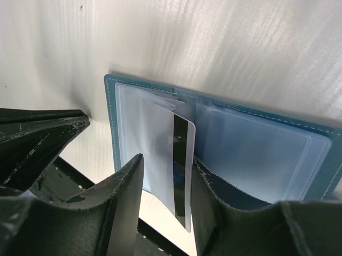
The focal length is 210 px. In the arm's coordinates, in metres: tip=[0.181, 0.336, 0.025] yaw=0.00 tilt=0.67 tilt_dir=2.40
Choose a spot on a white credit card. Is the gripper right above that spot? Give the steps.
White credit card: pixel (181, 160)
Spot straight below the gripper: (165, 158)
Error right in the picture ~ 0.015 m
Error up in the picture ~ 0.005 m
Picture right, in the arm's axes = (cos(yaw), sin(yaw)) = (cos(0.00), sin(0.00)) = (1.000, 0.000)
Picture up, in the arm's axes = (-sin(yaw), cos(yaw)) = (0.000, 1.000)
Move = error right * picture right + error up * picture up = 0.015 * (1.000, 0.000) + 0.005 * (0.000, 1.000) = (0.015, 0.005) m
Goal = tip + move = (0.181, 0.336) + (0.015, 0.005) = (0.196, 0.341) m
Length of the move = sqrt(0.015**2 + 0.005**2) = 0.016 m
Lined up (within 0.02 m)? 0.016 < 0.02, so yes
